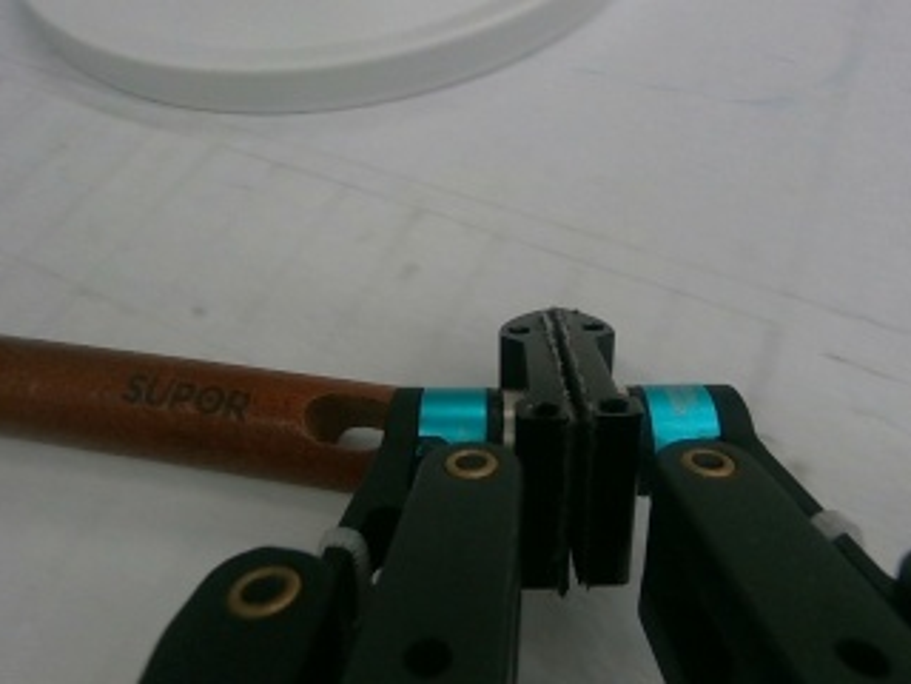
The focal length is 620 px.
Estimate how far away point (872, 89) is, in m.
0.15
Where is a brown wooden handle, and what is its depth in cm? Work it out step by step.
Pixel: (112, 397)
Endpoints: (127, 451), (139, 355)
Size in pixels = √((139 − 127)² + (451 − 355)²) = 97 px
True size ≈ 1.6 cm
Depth = focal length × true size ÷ size in pixels = 620 × 1.6 ÷ 97 = 10.2 cm
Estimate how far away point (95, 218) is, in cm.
14.5
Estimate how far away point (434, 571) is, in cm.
5.1
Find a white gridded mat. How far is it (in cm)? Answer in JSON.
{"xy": [809, 215], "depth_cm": 13.3}
